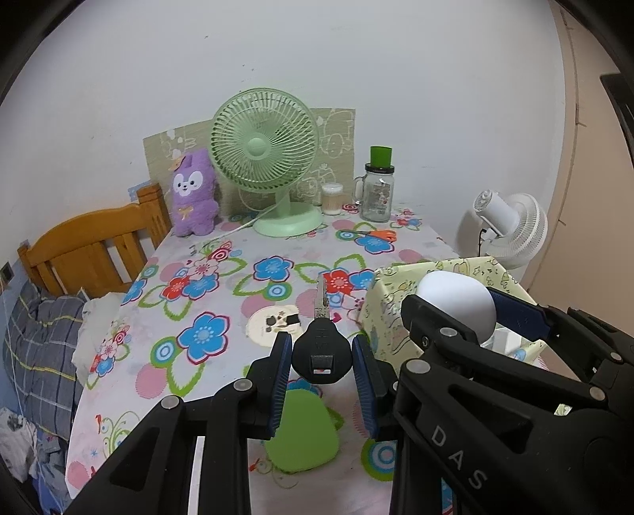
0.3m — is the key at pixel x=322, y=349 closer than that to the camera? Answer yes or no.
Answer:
yes
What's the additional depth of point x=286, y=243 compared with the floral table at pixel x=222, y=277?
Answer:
0.089m
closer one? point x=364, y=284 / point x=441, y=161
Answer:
point x=364, y=284
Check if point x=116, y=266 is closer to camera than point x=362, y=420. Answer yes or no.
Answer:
no
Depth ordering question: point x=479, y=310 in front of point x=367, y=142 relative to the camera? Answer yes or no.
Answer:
yes
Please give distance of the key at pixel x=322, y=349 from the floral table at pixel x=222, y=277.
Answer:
0.359m
